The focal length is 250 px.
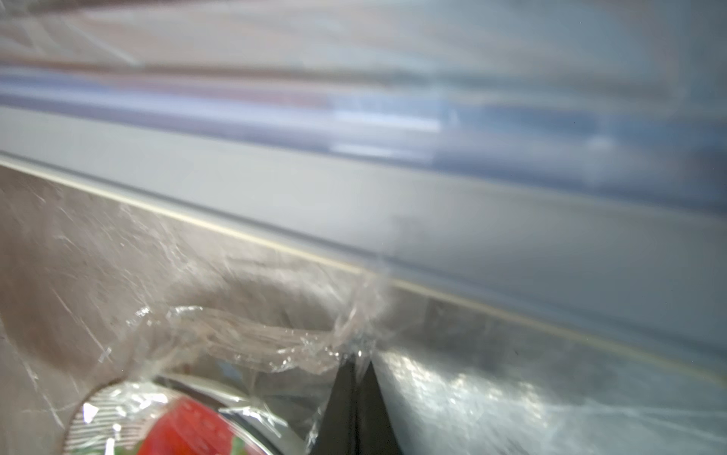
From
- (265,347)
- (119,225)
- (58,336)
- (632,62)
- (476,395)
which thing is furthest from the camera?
(58,336)

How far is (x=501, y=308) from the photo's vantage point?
0.097 metres

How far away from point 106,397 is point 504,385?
19.5cm

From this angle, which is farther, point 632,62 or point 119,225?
point 119,225

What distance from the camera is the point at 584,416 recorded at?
0.299 ft

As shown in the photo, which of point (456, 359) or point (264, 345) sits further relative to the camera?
point (264, 345)

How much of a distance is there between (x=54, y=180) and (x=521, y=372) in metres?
0.320

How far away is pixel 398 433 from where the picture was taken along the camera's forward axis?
0.377ft

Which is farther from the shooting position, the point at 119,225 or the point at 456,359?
the point at 119,225

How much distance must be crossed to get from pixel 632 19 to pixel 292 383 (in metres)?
0.186

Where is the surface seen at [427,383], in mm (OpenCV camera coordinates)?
(31, 65, 109)

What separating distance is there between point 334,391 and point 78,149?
232 mm

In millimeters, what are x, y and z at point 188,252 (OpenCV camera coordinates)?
(-100, 17, 152)

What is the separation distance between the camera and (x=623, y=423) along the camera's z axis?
8.7cm

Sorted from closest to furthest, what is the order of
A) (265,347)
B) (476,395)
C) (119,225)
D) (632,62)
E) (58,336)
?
(632,62) → (476,395) → (265,347) → (119,225) → (58,336)

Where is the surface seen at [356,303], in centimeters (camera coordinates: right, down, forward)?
(0.0, 3.5, 11.7)

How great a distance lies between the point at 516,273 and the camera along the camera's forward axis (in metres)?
0.094

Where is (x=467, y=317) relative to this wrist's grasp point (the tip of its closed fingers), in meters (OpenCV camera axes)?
(0.044, -0.015, 0.007)

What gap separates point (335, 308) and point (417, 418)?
0.057 m

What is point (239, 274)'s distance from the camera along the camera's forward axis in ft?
0.458

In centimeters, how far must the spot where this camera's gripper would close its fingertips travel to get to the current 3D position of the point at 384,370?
2.7

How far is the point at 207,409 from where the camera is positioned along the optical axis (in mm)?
118

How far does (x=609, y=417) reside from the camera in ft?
0.291

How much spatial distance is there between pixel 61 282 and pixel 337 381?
0.855 ft

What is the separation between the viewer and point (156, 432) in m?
0.125

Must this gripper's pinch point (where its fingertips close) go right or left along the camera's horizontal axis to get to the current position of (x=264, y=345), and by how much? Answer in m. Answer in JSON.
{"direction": "left", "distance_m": 0.048}

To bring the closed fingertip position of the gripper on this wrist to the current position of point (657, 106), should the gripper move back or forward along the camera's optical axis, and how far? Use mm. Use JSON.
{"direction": "back", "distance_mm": 17}
